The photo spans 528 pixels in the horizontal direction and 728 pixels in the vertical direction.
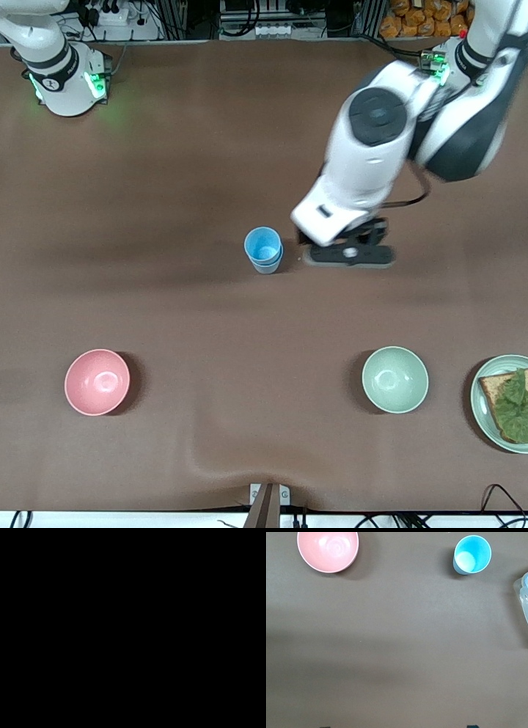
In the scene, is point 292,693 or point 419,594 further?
point 292,693

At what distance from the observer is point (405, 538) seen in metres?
0.56

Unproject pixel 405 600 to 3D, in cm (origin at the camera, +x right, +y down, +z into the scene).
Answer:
(2.1, -7.1, 56.8)

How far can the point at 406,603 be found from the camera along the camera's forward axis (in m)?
0.57

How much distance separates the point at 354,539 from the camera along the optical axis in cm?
54.4

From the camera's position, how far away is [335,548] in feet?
1.87

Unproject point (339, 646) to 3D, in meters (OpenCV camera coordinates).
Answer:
(-0.143, 0.042, 0.588)

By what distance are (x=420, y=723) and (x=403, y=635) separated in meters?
0.24

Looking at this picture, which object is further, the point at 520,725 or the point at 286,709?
the point at 286,709

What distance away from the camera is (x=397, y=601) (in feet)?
1.87

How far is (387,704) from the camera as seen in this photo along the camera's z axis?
0.59m

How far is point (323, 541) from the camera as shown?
56.8 centimetres

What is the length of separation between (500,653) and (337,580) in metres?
0.44

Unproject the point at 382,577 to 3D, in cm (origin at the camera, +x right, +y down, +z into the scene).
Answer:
(-3.3, -12.6, 56.9)

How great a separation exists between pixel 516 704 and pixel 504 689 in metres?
0.05

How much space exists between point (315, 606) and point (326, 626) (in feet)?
0.18

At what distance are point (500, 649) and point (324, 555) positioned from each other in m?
0.49

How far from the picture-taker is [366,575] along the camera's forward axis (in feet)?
1.88

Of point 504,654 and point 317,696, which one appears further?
point 317,696

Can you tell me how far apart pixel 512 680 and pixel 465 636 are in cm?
16.8

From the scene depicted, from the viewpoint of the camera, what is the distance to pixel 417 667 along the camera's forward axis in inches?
22.66
